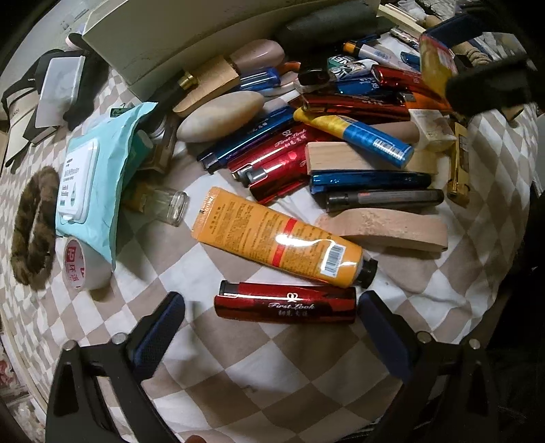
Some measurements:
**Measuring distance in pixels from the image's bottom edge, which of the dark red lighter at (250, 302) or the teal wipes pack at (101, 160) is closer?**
The dark red lighter.

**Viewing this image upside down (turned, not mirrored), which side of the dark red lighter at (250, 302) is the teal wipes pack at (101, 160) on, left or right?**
Right.

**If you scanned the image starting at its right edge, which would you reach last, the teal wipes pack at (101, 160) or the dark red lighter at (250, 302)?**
The teal wipes pack.

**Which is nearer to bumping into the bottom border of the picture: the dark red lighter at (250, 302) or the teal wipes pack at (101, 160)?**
The dark red lighter.

